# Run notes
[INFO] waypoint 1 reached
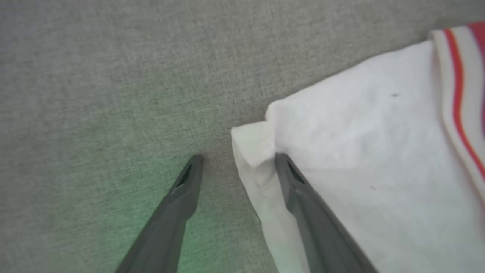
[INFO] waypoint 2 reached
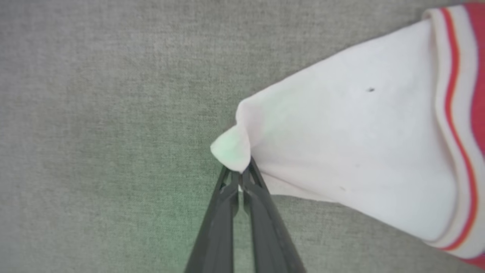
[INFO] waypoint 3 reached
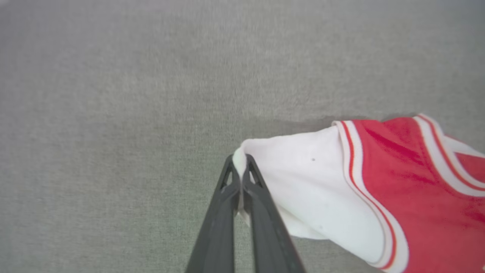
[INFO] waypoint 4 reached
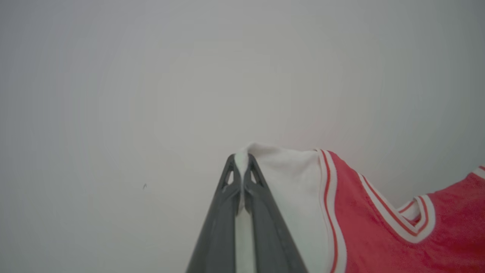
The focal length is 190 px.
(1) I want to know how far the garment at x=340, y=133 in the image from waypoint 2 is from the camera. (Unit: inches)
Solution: 4.0
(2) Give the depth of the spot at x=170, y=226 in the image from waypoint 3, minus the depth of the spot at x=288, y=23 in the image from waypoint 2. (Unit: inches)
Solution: 2.6
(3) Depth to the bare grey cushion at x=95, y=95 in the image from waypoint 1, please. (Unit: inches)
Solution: 3.5
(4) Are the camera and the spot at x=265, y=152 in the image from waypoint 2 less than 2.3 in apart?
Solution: no
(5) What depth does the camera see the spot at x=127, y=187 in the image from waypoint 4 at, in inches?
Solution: 10.6
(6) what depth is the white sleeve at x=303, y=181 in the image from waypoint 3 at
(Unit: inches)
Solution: 6.0
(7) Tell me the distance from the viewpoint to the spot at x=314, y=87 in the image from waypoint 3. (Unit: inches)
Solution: 7.8
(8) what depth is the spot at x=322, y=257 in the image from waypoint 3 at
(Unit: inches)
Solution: 7.0
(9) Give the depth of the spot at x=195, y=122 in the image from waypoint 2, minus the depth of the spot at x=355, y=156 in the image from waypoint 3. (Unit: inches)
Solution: -2.2
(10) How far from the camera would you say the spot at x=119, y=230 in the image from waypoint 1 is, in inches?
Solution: 3.9
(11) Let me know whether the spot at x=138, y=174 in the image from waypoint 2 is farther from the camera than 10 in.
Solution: no
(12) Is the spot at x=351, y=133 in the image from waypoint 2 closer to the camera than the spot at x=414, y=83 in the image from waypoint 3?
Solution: yes
